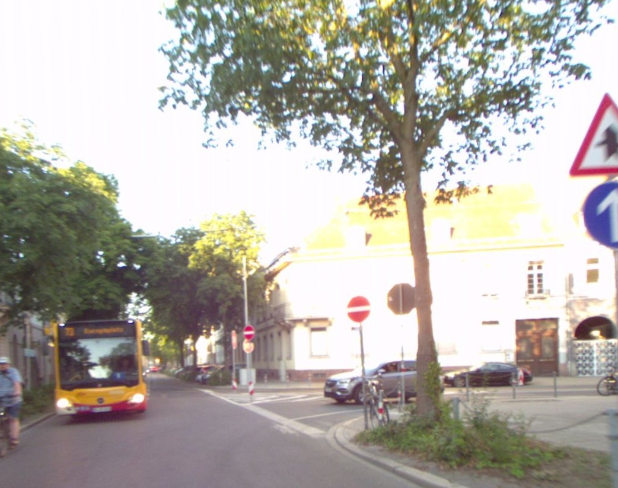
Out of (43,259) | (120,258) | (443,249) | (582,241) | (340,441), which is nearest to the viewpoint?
(582,241)

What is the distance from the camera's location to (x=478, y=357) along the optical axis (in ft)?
116

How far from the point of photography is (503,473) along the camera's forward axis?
6.38m

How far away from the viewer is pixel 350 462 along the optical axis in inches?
333

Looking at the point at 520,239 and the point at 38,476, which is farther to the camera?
the point at 520,239

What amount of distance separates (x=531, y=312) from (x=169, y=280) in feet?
77.5

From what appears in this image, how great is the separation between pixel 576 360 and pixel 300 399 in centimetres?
2048

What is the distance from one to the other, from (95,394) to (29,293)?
7566 millimetres

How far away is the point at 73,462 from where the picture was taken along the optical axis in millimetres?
8487

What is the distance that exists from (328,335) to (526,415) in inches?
949

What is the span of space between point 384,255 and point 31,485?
31.6 metres

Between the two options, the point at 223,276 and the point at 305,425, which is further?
the point at 223,276

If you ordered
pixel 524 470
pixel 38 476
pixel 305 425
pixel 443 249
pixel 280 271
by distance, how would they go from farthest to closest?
pixel 280 271
pixel 443 249
pixel 305 425
pixel 38 476
pixel 524 470

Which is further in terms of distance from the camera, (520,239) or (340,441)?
(520,239)

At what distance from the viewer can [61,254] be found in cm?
1982

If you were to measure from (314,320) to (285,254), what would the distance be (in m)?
9.84

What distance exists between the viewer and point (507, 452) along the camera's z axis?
7035 mm

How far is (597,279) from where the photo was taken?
1612 inches

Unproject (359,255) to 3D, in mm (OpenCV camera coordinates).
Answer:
(3028, 918, 36786)

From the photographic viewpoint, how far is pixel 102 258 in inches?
1361

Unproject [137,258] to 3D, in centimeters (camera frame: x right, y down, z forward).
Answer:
(-1139, 88, 3526)

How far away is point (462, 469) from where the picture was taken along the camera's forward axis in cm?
677

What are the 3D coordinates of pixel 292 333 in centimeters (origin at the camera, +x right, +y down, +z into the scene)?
(-131, 615, 3752)
